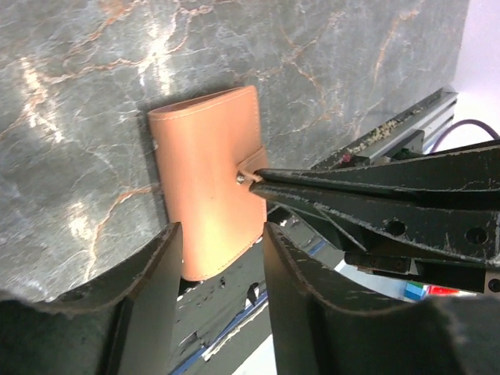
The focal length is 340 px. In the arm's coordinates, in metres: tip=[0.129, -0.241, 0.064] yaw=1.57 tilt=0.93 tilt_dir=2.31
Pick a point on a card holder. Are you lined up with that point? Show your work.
Card holder: at (203, 128)
Where the gripper would land, going straight down: (149, 199)
Gap right in the picture ≈ 0.022 m
Gap up in the picture ≈ 0.039 m
Picture right, in the arm's axes = (cos(yaw), sin(yaw)) = (cos(1.57), sin(1.57)) = (0.001, 1.000)
Picture up, in the arm's axes = (-sin(yaw), cos(yaw)) = (-1.000, 0.001)
Move = gap right × picture right + gap up × picture up = 0.022 × (0.001, 1.000) + 0.039 × (-1.000, 0.001) = (-0.039, 0.022) m
New position = tip + move = (0.129, -0.241) + (-0.039, 0.022) = (0.090, -0.219) m
Distance to move = √((-0.039)² + 0.022²) = 0.045 m
Lined up (within 0.02 m)? 0.045 ≥ 0.02, so no
